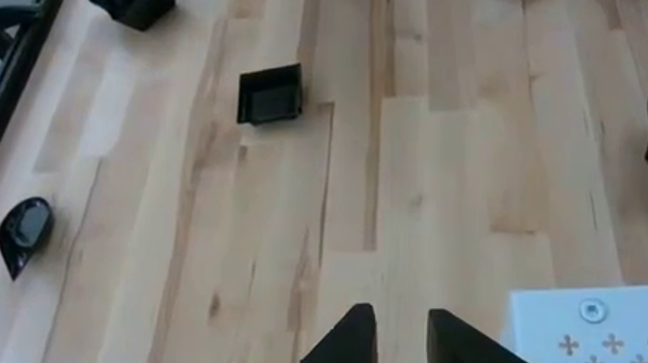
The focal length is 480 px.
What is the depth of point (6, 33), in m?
0.553
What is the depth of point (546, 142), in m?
0.394
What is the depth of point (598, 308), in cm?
18.2
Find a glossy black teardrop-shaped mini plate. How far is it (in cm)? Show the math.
Pixel: (25, 225)
Opposite edges: (3, 256), (47, 203)
Size in the image = √((47 - 3)² + (256 - 203)²) = 69 px
Physical size ≈ 5.8 cm
Depth = focal length × physical size / size in the image = 480 × 5.8 / 69 = 40.3 cm
